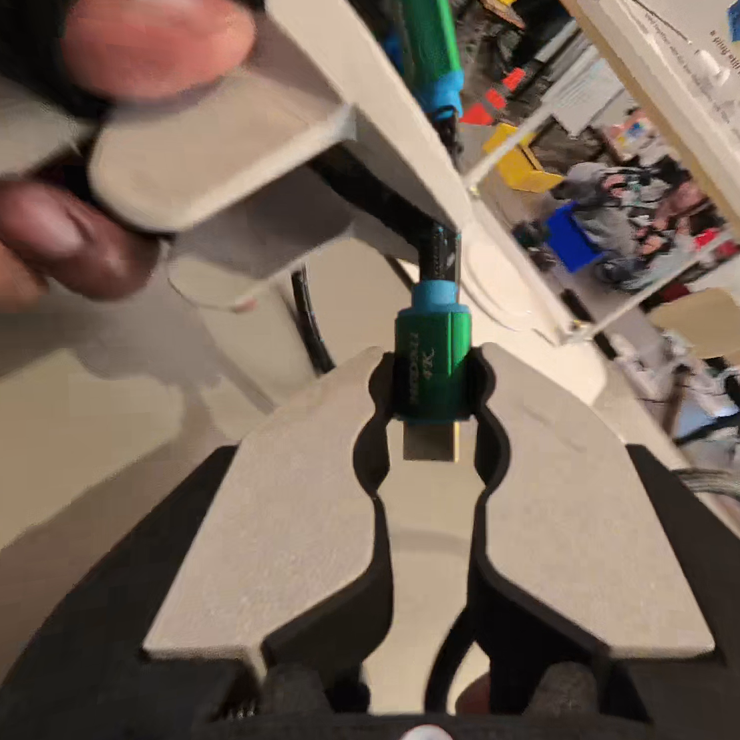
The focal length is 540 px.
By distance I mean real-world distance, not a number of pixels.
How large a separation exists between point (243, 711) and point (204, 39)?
0.338ft

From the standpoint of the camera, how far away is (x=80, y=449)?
17.0 centimetres

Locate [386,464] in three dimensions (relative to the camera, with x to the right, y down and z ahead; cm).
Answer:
(0.4, 2.0, 11.0)

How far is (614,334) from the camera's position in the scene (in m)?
1.734

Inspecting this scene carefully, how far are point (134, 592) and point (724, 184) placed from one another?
0.371 metres

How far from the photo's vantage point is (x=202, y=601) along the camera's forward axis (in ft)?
0.233

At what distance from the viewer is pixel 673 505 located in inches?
2.99

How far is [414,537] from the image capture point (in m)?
0.222

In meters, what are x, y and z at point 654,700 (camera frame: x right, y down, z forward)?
(0.031, 0.036, 0.053)

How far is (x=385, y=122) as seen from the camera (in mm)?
109

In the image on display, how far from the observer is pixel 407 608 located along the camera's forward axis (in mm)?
202

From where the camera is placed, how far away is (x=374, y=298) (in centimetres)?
29.6

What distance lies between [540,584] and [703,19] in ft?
1.237

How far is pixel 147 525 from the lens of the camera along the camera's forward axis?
3.28 inches

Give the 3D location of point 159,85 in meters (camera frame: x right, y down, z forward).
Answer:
(-0.035, -0.049, 0.101)

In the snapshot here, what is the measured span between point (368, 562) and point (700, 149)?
0.349 metres
